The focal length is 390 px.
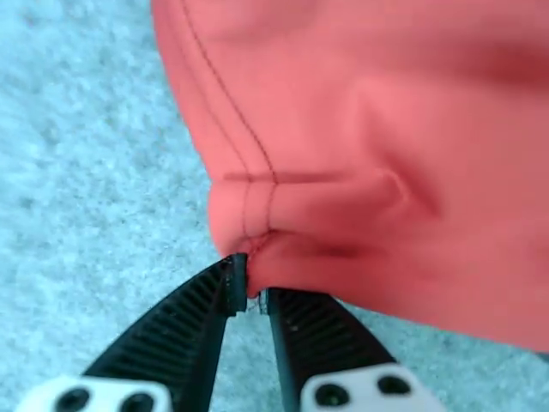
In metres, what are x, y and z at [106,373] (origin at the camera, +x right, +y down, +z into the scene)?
(-0.033, 0.036, 0.082)

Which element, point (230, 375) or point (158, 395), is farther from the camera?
point (230, 375)

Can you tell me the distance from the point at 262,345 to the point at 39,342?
9.3cm

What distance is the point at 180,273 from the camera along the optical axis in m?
0.154

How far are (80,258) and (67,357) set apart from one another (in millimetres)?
48

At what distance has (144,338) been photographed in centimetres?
9.1

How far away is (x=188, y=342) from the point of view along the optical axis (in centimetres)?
9.1

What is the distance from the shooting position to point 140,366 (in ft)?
0.273

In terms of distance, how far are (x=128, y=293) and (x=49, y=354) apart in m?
0.047

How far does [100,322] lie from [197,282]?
0.072 m

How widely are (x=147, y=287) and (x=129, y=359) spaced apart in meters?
0.072

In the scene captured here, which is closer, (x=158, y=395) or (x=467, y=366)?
(x=158, y=395)

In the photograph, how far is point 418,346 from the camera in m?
0.163

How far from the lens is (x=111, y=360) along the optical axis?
8.5 cm

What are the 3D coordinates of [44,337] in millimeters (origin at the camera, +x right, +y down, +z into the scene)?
(-91, 57, 162)

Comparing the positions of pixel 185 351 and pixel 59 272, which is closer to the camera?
pixel 185 351

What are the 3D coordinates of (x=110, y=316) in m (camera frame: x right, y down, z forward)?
(-0.063, 0.047, 0.160)

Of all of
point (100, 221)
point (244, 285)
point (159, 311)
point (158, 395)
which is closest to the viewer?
point (158, 395)

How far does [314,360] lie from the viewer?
8.6cm

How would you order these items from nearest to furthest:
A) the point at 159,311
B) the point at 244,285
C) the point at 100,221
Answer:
1. the point at 159,311
2. the point at 244,285
3. the point at 100,221

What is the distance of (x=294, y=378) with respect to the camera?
81mm

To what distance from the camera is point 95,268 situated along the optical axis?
0.153 meters

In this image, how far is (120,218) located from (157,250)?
0.018m
